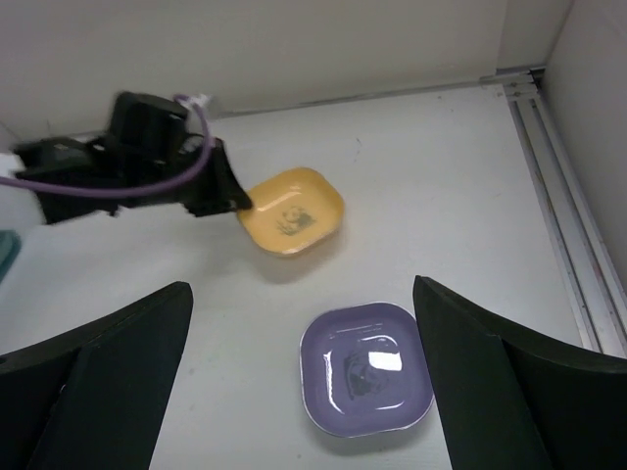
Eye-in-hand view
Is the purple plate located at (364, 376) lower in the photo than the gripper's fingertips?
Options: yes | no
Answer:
yes
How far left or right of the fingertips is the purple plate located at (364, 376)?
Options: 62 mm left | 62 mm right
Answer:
62 mm right
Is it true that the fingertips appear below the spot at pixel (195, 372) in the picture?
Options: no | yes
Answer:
no
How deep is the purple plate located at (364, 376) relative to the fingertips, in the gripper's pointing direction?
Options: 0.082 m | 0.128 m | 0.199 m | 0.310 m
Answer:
0.082 m
